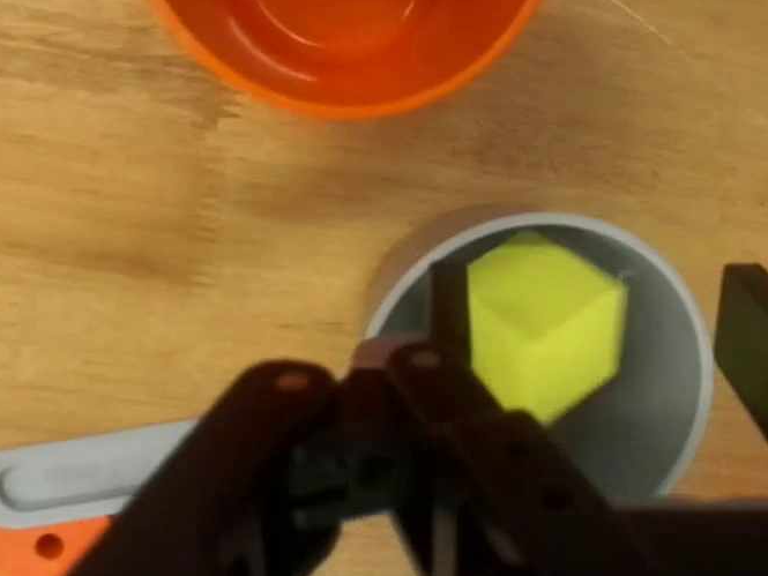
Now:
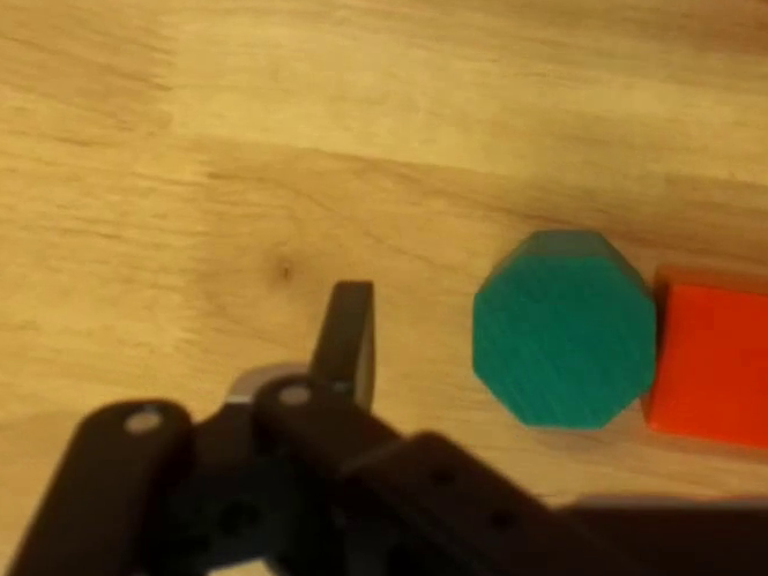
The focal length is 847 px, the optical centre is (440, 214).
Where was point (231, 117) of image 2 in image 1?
out of view
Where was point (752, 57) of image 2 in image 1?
out of view
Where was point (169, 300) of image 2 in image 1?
out of view
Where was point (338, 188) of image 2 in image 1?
out of view
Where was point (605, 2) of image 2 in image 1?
out of view
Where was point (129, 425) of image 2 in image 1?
on the gripper
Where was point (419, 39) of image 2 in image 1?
out of view
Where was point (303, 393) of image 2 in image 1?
on the gripper
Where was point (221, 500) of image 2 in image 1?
on the gripper
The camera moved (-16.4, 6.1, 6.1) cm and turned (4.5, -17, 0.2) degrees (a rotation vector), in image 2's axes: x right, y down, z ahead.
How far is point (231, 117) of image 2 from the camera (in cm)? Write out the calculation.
Same point in image 1: out of view, so can't triangulate
Estimated depth ≈ 21.6 cm
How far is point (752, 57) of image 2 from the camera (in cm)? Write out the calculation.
Same point in image 1: out of view, so can't triangulate
Estimated depth ≈ 19.6 cm
